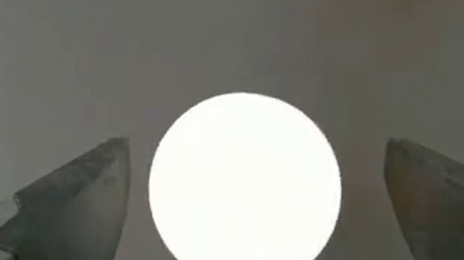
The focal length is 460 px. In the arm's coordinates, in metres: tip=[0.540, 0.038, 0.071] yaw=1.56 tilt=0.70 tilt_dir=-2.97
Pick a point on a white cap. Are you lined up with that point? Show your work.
White cap: pixel (246, 191)
Where the gripper would land if lowered straight down: (256, 165)
Error right in the image ≈ -0.002 m
Error up in the image ≈ -0.005 m
Image right, in the arm's axes = (cos(yaw), sin(yaw)) = (cos(1.56), sin(1.56)) = (0.011, 1.000)
Image up, in the arm's axes = (-sin(yaw), cos(yaw)) = (-1.000, 0.011)
Move = error right · image right + error up · image up = -0.002 · (0.011, 1.000) + (-0.005) · (-1.000, 0.011) = (0.005, -0.002) m
Goal = tip + move = (0.540, 0.038) + (0.005, -0.002) = (0.545, 0.036) m
Distance to move = √(0.005² + (-0.002)²) = 0.005 m
Lined up (within 0.02 m)? 0.005 < 0.02, so yes
